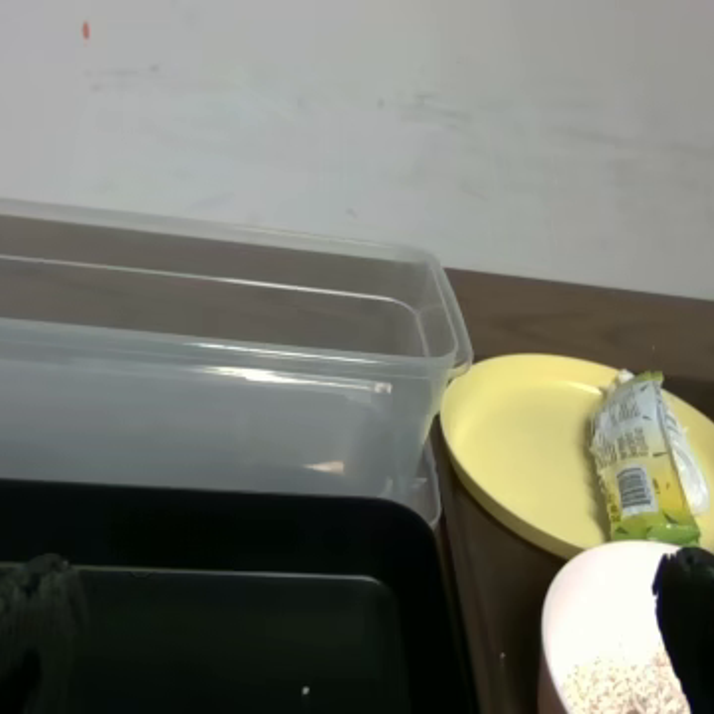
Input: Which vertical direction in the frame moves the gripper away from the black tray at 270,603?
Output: up
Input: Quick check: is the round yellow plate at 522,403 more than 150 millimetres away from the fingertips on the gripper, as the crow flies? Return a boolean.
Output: True
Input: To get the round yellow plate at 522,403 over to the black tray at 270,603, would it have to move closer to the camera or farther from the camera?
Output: closer
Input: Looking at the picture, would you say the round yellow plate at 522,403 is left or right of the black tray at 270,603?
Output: right
